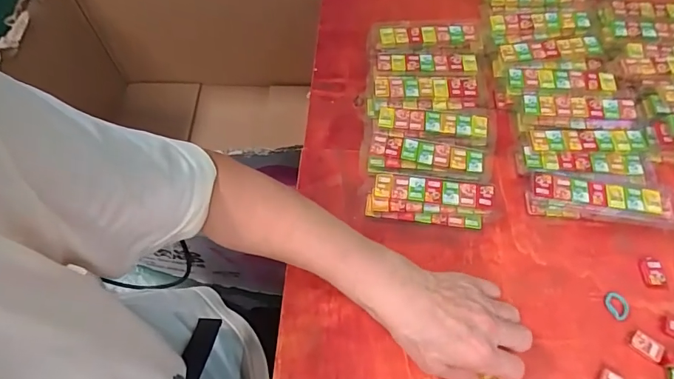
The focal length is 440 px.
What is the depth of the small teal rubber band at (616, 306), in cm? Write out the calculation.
Endpoints: (606, 293), (627, 317)
True span: about 3.0 cm
Span in the image = sqrt((627 - 606)^2 + (317 - 293)^2) = 32 px
Distance = focal length * true span / span in the image = 440 * 3.0 / 32 = 41.2 cm
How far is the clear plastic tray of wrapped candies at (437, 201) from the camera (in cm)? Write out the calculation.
Endpoints: (368, 193), (492, 208)
True span: about 12.9 cm
Span in the image = sqrt((492 - 368)^2 + (208 - 193)^2) = 125 px
Distance = focal length * true span / span in the image = 440 * 12.9 / 125 = 45.4 cm
